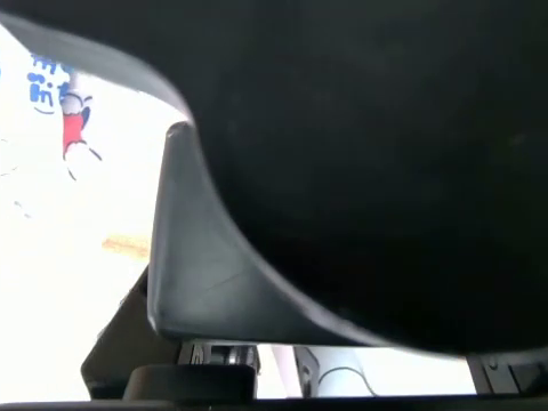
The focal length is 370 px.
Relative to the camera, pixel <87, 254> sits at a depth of 38.6 centimeters.
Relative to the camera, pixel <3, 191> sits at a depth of 32.7 centimeters.
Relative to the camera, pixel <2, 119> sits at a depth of 32.6 centimeters.
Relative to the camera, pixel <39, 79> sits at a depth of 34.8 centimeters.
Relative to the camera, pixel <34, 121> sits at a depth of 34.5 centimeters.
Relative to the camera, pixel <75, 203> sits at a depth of 37.8 centimeters.
